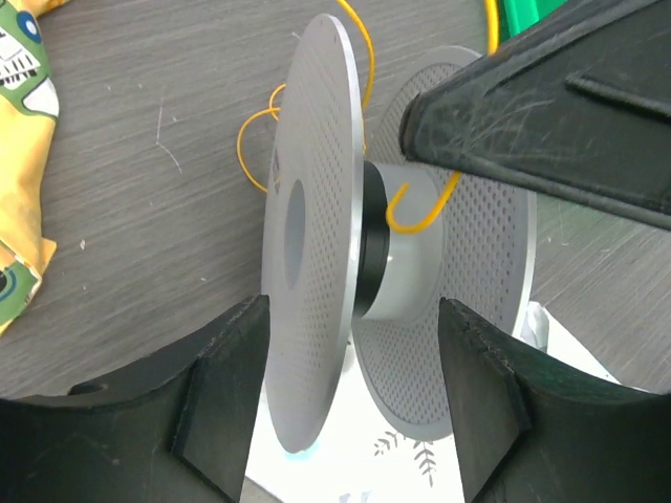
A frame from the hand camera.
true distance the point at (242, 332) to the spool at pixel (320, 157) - 7.7 centimetres
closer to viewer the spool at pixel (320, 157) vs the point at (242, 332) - the point at (242, 332)
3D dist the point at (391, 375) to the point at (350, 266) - 11.4 centimetres
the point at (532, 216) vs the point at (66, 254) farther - the point at (66, 254)
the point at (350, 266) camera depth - 13.5 centimetres
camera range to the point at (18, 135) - 28.4 centimetres
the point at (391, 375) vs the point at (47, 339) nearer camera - the point at (391, 375)
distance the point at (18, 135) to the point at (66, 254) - 7.7 centimetres
